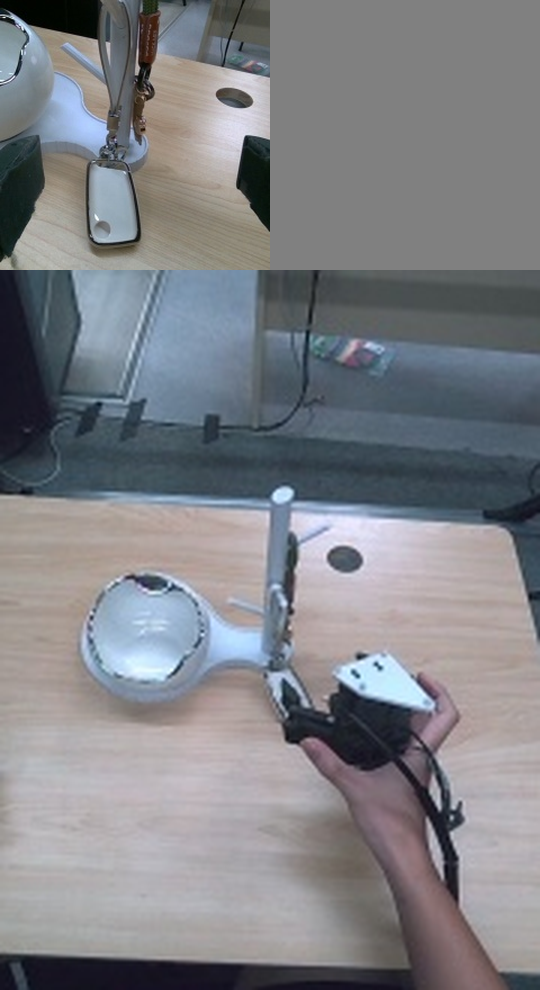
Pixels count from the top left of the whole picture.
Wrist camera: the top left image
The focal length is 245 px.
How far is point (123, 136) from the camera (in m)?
0.231
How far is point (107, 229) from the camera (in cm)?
18.1
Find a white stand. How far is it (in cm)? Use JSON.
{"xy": [69, 132], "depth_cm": 25.8}
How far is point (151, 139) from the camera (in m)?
0.274
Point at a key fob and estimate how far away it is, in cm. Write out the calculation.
Position in the image: (112, 205)
Edge pixels: (111, 165), (114, 246)
Span in the image = √((114 − 111)² + (246 − 165)²) = 81 px
Physical span ≈ 6.1 cm
Depth = focal length × physical span / span in the image = 245 × 6.1 / 81 = 18.5 cm
